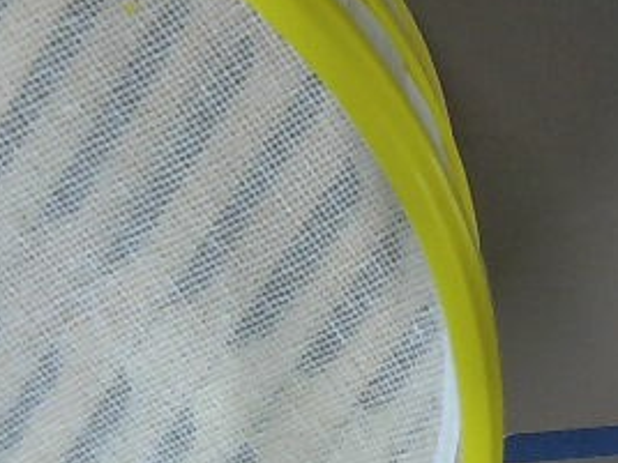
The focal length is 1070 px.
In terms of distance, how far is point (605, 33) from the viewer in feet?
0.886

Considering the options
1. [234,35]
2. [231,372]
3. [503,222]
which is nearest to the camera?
[234,35]

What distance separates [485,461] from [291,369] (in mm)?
45

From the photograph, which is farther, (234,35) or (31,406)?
(31,406)

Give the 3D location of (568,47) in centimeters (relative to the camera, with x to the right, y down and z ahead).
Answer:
(6.7, -4.8, 27.2)

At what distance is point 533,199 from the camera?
28.8cm

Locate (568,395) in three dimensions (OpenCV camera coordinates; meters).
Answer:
(0.075, 0.048, 0.311)

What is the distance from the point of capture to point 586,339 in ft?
0.997

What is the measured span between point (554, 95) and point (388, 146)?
0.131 metres

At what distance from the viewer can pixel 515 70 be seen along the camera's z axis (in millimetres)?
275

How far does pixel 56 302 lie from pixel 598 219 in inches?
5.92

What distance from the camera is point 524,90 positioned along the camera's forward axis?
10.90 inches

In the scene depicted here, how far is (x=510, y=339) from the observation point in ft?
0.998

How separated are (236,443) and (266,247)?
0.042 metres

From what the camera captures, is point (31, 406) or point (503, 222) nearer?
point (31, 406)

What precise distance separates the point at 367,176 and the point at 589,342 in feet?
0.444

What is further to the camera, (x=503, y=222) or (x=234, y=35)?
(x=503, y=222)

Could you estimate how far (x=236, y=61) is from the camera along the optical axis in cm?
19.0

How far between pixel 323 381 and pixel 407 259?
0.030 m

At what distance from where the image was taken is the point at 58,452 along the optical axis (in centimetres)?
22.2

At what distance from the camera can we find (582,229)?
29.1cm

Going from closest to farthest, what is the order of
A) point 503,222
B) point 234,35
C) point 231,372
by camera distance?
point 234,35
point 231,372
point 503,222

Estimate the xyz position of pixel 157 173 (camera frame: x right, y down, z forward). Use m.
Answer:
(-0.027, -0.011, 0.199)
